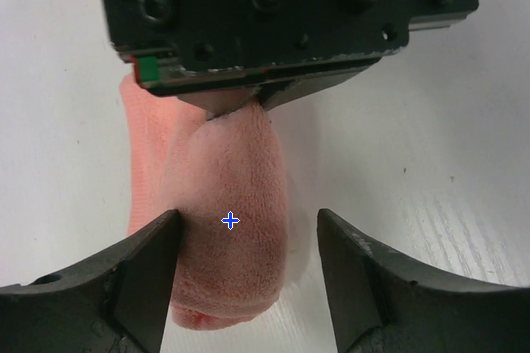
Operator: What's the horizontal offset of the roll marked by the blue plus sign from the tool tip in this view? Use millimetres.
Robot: 7 millimetres left.
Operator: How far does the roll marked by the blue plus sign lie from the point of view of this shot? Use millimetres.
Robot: 133 millimetres.
